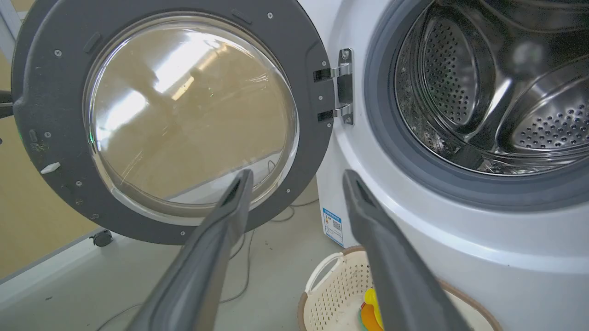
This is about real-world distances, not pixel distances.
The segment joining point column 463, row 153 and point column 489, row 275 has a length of 34.1 centimeters.
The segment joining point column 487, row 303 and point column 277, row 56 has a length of 52.7 centimeters.
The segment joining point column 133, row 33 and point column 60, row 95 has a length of 12.1 centimeters.
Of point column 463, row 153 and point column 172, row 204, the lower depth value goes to point column 172, row 204.
